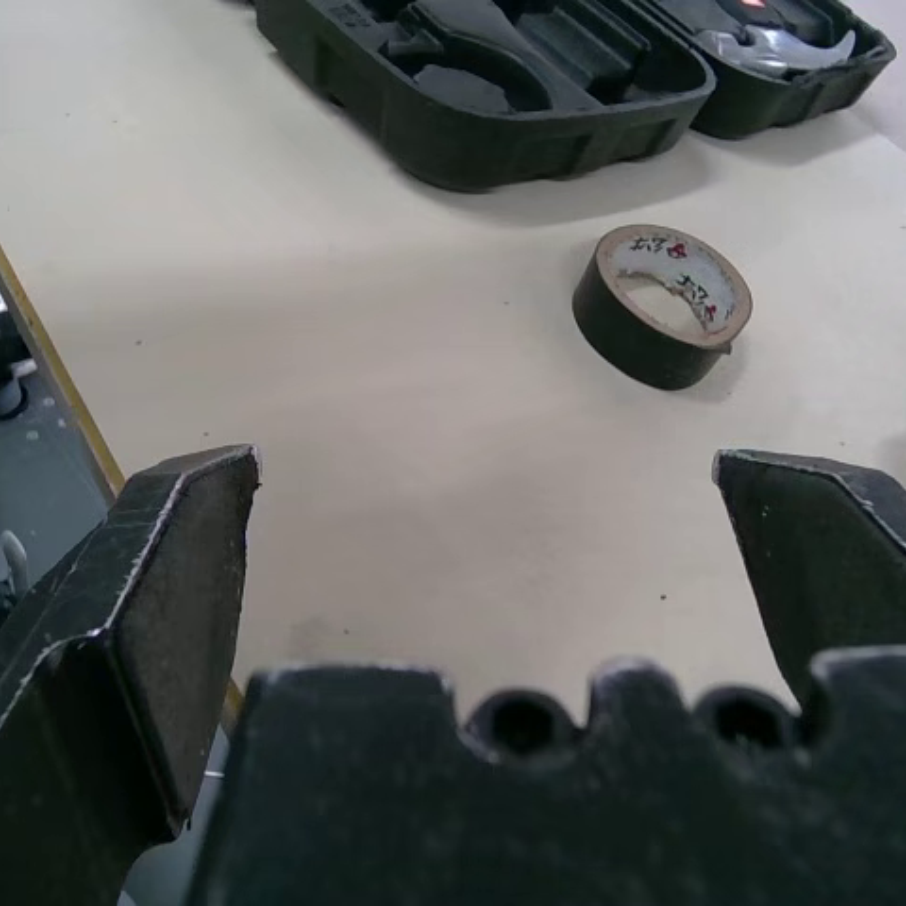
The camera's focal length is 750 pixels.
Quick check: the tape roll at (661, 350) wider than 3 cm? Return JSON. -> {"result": true}
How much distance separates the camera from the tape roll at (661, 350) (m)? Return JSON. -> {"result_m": 0.196}
